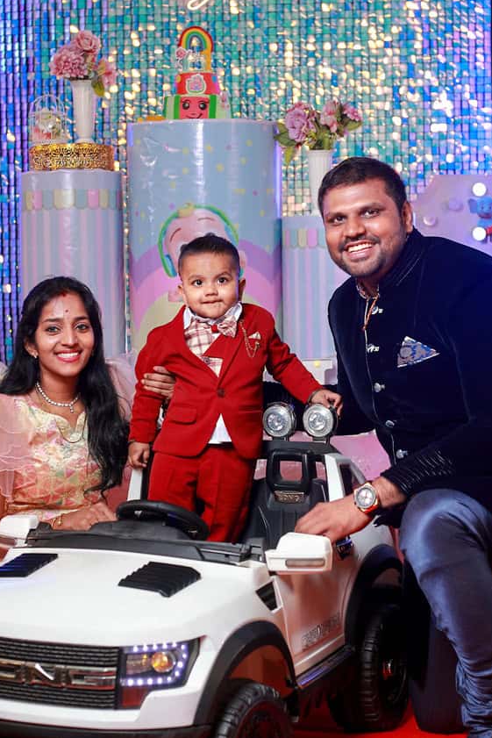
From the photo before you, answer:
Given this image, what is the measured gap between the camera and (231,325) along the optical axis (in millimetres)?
3442

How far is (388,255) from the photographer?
294 cm

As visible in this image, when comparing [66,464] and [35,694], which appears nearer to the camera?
[35,694]

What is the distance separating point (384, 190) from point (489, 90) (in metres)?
6.08

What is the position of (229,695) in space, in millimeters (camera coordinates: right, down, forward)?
(-32, 629, 2355)

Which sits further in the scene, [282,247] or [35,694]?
[282,247]

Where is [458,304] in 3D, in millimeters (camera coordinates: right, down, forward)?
(497, -152, 2843)

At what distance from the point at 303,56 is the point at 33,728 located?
7.11 meters

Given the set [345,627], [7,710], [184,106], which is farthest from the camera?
[184,106]

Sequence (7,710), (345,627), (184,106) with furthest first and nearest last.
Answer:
(184,106) → (345,627) → (7,710)

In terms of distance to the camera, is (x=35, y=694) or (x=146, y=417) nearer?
(x=35, y=694)

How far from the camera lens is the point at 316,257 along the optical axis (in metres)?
5.77

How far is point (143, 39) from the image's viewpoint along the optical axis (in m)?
8.75

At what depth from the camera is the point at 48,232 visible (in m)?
5.79

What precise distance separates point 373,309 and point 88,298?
0.83 meters

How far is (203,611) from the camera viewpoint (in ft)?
7.64

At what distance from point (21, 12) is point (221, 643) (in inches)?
290

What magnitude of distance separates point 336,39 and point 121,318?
3.59m

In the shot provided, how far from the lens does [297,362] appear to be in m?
3.50

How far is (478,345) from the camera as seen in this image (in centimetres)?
279

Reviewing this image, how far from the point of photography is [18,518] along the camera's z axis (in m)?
2.85

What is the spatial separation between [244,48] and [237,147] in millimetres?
3500

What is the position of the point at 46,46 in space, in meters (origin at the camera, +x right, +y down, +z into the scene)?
(-1.45, -2.34, 8.81)
